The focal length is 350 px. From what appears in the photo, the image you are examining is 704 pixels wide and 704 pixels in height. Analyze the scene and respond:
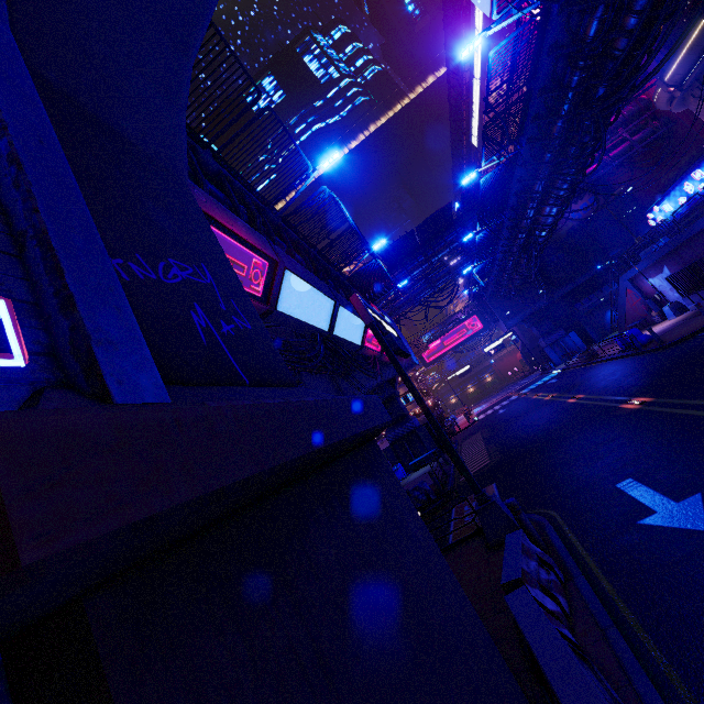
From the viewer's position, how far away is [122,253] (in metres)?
3.12

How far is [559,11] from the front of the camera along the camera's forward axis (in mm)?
11547

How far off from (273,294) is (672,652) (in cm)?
1034

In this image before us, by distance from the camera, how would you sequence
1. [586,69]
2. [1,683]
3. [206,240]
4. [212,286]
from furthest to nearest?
1. [586,69]
2. [206,240]
3. [212,286]
4. [1,683]

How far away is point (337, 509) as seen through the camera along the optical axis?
111 inches

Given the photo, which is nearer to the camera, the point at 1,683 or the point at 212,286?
the point at 1,683

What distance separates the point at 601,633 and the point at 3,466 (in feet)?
20.1

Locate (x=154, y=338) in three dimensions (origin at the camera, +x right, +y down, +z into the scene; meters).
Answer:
(-1.59, -0.11, 2.83)

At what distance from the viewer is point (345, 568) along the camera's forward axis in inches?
96.3

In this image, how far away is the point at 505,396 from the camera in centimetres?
4906

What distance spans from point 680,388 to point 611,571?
9.31 m

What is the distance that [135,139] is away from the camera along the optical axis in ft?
15.8

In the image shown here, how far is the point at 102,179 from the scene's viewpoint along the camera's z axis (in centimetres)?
356

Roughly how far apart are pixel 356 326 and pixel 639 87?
14.4m

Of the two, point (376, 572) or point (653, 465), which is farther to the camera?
point (653, 465)

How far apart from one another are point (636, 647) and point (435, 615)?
2963 millimetres

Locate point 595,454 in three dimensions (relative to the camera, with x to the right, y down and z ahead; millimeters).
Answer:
(7214, 3045, 10422)

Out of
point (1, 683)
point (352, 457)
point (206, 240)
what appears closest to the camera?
point (1, 683)

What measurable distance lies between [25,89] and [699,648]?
822 centimetres

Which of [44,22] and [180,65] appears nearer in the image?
[44,22]

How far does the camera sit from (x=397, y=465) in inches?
1104

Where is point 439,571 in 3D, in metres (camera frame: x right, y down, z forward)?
(0.98, 2.45, 3.94)

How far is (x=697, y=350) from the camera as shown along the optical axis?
14.8 m
